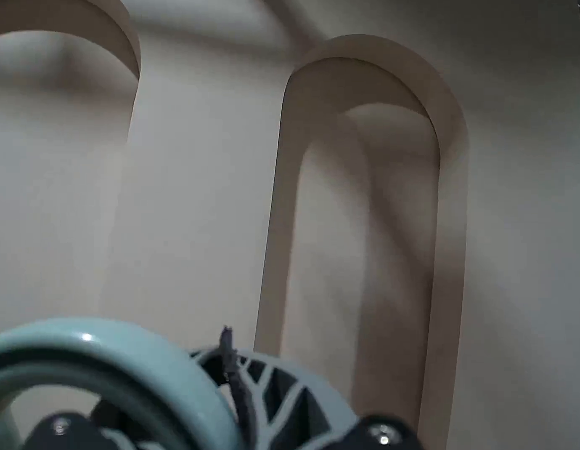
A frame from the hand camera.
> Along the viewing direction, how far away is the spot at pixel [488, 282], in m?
1.664 m
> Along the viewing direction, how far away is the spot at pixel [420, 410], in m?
1.679 m
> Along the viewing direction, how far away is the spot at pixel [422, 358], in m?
1.740 m
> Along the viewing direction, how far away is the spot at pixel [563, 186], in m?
1.906 m
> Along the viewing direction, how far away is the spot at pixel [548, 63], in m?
2.011 m
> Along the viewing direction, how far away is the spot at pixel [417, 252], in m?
1.791 m
